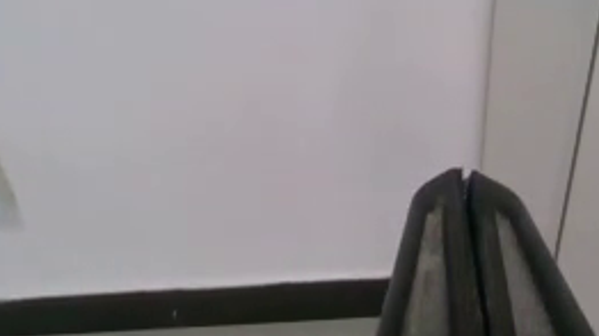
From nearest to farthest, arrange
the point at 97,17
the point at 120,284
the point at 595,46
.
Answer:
the point at 595,46 < the point at 97,17 < the point at 120,284

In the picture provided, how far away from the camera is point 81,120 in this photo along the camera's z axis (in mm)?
724

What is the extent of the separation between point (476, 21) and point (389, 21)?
0.249ft

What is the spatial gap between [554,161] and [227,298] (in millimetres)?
472

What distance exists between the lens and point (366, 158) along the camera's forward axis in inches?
29.27

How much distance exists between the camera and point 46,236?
31.62 inches

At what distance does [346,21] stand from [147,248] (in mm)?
329

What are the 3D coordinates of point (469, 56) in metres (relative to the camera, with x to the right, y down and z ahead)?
(0.154, -0.102, 0.671)

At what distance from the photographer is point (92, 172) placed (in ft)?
2.486

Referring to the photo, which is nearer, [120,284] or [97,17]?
[97,17]

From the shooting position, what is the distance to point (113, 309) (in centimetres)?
85.1

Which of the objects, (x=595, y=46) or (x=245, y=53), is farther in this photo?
(x=245, y=53)

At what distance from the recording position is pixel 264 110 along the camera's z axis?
715 mm

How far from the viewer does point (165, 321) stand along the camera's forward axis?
2.819ft

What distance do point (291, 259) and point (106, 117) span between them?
0.794 feet

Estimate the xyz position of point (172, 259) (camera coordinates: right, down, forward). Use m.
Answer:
(-0.135, 0.099, 0.821)

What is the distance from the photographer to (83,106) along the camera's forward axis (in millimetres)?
716

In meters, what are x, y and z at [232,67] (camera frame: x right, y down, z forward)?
(-0.059, -0.089, 0.690)

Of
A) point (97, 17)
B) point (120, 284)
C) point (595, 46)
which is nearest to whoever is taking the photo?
point (595, 46)

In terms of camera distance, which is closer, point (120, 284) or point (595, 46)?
point (595, 46)

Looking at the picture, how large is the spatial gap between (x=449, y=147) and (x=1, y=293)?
1.670 ft

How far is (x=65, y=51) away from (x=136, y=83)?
0.063m

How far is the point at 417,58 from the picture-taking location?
67.9 cm
